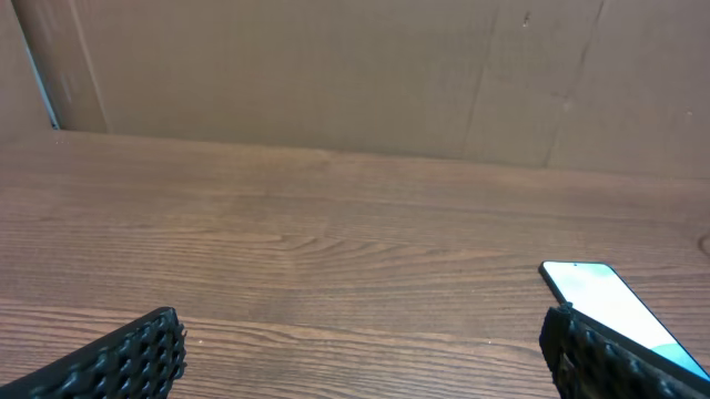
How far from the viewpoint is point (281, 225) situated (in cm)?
41.9

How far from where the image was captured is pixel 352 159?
0.590 m

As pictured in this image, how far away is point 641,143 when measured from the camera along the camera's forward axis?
1.942ft

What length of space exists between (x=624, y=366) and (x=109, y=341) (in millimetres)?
100

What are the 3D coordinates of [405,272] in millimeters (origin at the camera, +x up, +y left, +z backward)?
(-73, -50, -364)

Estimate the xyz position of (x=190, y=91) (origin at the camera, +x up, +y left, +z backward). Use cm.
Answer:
(18.1, 27.6, -59.7)

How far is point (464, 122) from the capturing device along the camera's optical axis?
0.591 meters

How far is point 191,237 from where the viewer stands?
0.388m

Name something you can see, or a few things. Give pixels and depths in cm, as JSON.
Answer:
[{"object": "phone", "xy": [605, 294], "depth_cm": 34.2}]

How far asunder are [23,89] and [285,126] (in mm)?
438

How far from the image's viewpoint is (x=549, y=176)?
22.96 inches

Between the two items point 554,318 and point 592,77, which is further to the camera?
point 592,77

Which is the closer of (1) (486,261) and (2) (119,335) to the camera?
(2) (119,335)

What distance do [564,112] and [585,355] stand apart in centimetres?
59.6

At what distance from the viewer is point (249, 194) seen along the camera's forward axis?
18.66 inches

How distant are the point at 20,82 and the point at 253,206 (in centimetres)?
49.2

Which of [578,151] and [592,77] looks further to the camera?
[578,151]

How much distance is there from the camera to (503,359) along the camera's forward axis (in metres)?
0.282
